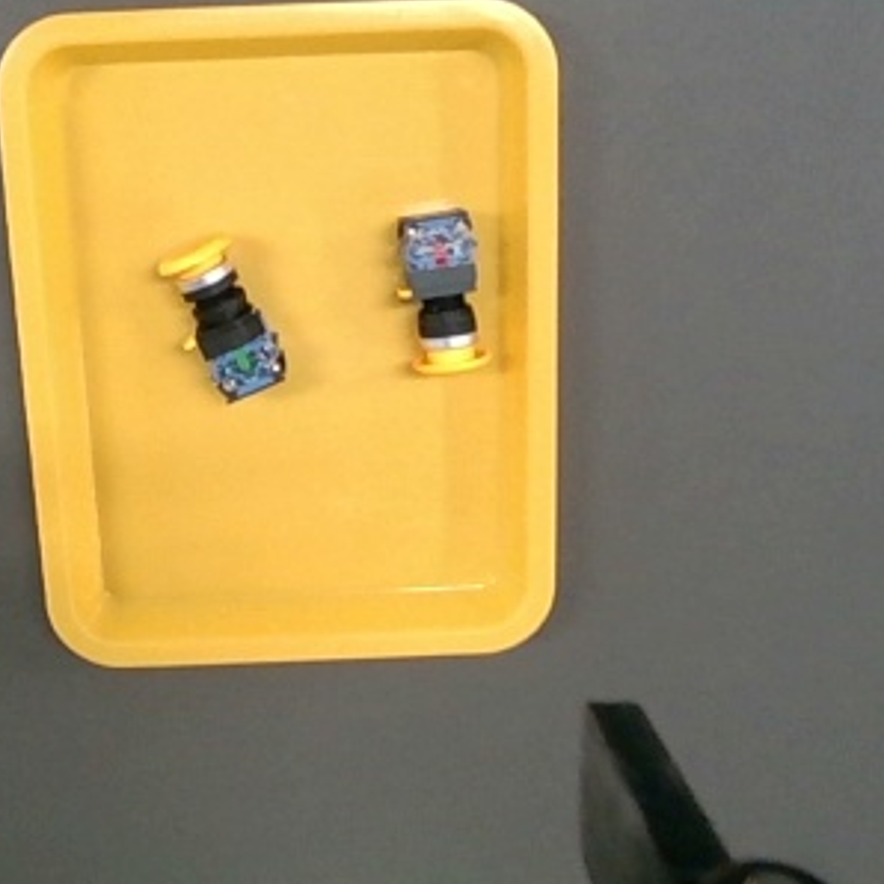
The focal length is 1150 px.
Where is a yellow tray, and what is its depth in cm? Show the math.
Pixel: (360, 511)
Endpoints: (273, 5), (301, 660)
Span in the image = √((301 − 273)² + (660 − 5)²) = 656 px
Physical span ≈ 33.5 cm
Distance = focal length × physical span / span in the image = 1150 × 33.5 / 656 = 58.7 cm
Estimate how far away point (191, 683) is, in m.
0.641
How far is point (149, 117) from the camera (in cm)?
57.0
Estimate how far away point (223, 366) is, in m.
0.566
